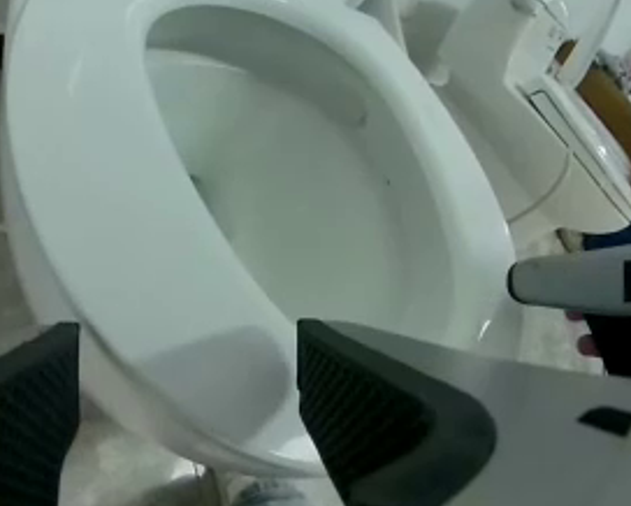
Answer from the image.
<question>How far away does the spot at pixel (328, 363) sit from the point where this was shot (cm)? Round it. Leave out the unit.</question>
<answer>9</answer>
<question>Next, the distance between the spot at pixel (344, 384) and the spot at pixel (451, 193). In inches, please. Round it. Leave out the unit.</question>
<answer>9</answer>
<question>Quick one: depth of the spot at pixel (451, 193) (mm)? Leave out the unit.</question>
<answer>279</answer>
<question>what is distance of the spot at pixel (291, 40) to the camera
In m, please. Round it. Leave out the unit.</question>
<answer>0.31</answer>
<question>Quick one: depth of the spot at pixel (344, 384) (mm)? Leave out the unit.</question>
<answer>86</answer>
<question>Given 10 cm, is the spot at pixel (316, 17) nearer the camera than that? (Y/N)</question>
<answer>N</answer>
